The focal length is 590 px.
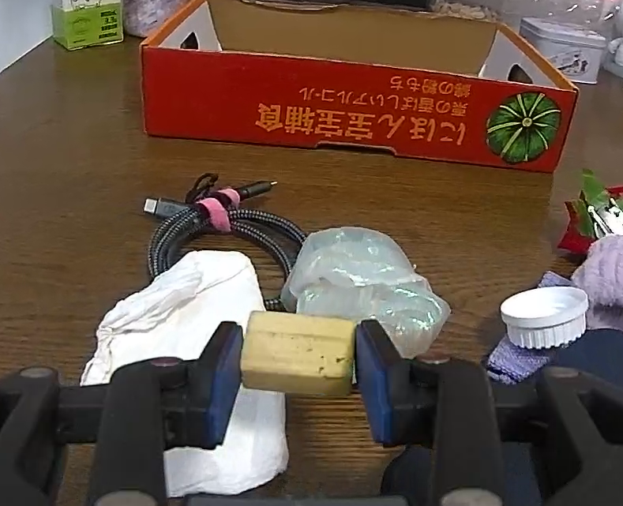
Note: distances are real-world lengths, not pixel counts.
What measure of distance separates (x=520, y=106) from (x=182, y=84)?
249 millimetres

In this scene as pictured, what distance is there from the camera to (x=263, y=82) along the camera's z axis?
403 millimetres

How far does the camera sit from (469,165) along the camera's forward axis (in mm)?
439

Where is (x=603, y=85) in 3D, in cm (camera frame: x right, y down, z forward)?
(38.5, -21.0, 68.3)

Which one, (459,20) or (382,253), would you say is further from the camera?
(459,20)

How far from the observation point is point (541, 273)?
1.076ft

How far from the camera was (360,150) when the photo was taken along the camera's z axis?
441 millimetres

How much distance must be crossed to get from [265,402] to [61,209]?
0.201 m

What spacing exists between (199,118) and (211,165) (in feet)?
0.145

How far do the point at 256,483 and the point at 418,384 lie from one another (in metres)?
0.112

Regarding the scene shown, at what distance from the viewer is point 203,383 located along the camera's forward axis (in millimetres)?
108

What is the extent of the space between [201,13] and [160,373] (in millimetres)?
532

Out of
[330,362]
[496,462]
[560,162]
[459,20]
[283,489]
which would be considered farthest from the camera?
[459,20]

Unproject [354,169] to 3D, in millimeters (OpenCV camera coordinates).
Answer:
(30, -59, 417)

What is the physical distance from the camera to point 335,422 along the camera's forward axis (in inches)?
9.14

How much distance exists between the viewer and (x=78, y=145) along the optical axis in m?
0.415

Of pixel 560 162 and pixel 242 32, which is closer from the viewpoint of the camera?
pixel 560 162

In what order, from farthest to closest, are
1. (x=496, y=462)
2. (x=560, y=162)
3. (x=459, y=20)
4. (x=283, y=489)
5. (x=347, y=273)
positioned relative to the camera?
(x=459, y=20)
(x=560, y=162)
(x=347, y=273)
(x=283, y=489)
(x=496, y=462)

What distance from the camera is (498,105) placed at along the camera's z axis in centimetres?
40.7

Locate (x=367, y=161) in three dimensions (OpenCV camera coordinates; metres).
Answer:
(0.041, -0.067, 0.428)

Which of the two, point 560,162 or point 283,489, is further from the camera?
point 560,162

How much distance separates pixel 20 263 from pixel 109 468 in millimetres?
263

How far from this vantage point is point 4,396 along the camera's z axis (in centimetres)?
8.7
